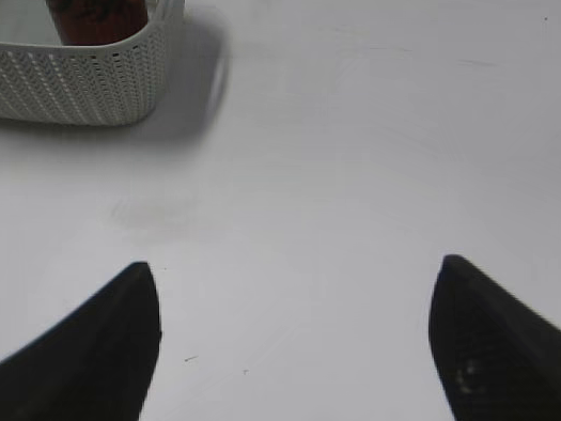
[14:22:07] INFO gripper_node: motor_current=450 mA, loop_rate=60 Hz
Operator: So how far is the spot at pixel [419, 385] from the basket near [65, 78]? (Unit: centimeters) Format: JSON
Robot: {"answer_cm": 25}
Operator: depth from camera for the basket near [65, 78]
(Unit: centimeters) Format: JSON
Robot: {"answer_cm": 30}
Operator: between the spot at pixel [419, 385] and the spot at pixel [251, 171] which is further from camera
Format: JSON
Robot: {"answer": "spot at pixel [251, 171]"}
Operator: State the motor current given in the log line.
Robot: 450 mA
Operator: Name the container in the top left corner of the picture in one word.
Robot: Basket
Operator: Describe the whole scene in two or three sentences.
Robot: A mostly empty white surface fills the view, with a few small dark marks on it. At the top left is part of a light grey, perforated basket with something dark reddish-brown inside. Two dark, blurry gripper fingers reach in from the bottom corners.
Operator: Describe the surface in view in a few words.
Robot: A plain white, slightly scuffed surface
